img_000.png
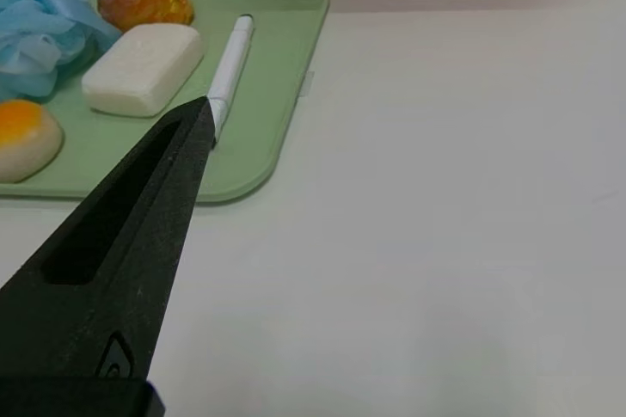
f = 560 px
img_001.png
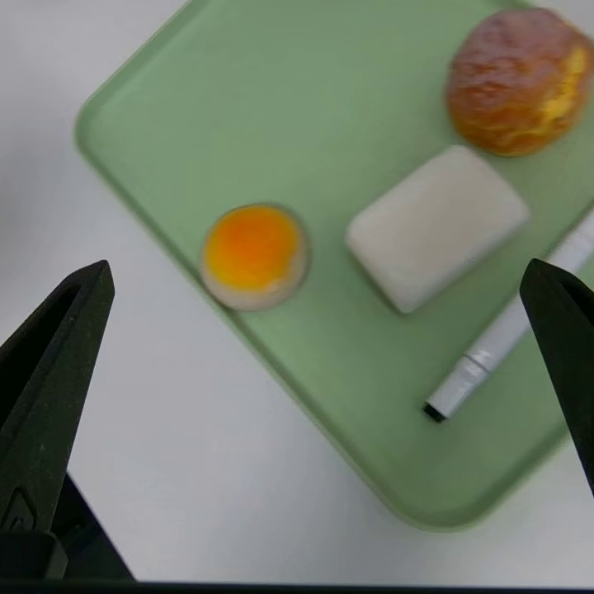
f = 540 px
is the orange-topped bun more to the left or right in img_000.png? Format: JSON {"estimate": "left"}
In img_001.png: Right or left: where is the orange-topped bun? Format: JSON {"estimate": "right"}
